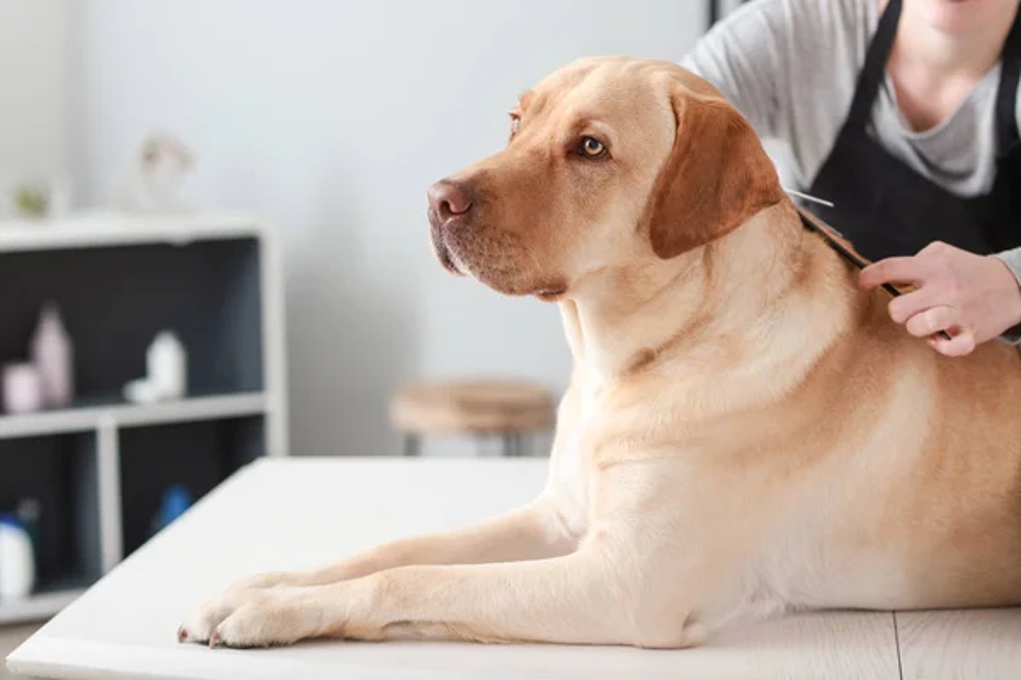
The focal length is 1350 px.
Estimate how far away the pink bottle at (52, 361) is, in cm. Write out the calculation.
Endpoints: (41, 308), (65, 406)
Physical span ≈ 28.3 cm
Span in the image = √((65 - 41)² + (406 - 308)²) = 101 px
Distance = focal length × physical span / span in the image = 1350 × 28.3 / 101 = 378.3 cm
